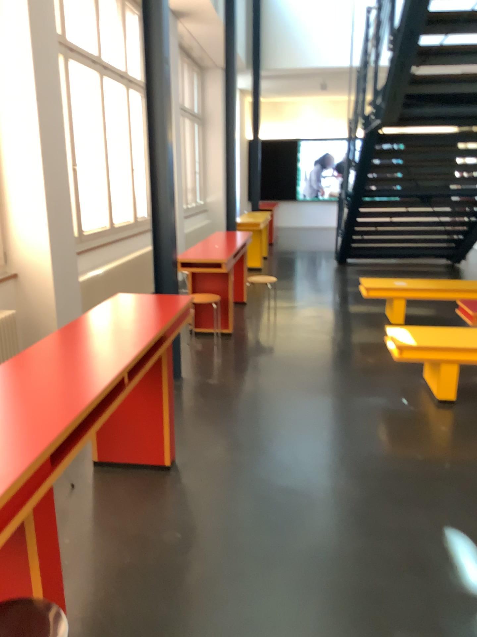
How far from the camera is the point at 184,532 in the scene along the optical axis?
8.05 feet

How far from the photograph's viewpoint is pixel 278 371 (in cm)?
450

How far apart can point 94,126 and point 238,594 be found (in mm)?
4028

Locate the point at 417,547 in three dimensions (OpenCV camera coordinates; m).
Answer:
(0.81, 1.06, 2.35)

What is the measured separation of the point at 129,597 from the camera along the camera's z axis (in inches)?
81.3

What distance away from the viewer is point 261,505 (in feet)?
8.73

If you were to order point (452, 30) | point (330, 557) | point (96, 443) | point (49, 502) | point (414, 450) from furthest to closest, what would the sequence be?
point (452, 30) > point (414, 450) > point (96, 443) > point (330, 557) > point (49, 502)

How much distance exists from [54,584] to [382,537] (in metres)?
1.51

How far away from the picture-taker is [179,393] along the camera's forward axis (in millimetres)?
4039

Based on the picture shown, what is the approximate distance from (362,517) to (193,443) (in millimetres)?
1173

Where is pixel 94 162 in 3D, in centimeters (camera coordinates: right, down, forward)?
(-129, -135, 472)

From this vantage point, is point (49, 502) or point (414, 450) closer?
point (49, 502)

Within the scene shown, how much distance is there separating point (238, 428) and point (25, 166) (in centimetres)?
241

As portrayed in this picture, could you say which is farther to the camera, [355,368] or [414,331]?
[355,368]

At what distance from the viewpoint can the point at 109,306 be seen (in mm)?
2930

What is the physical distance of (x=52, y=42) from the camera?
3.78 meters

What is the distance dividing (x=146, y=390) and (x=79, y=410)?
116 centimetres

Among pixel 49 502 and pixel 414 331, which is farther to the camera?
pixel 414 331

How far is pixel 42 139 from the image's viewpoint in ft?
12.4

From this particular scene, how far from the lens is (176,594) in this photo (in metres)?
2.08

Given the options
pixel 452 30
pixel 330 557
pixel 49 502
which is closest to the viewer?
pixel 49 502

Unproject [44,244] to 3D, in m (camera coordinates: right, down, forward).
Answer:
(-1.45, -0.51, 3.92)

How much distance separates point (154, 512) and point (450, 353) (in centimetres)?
236
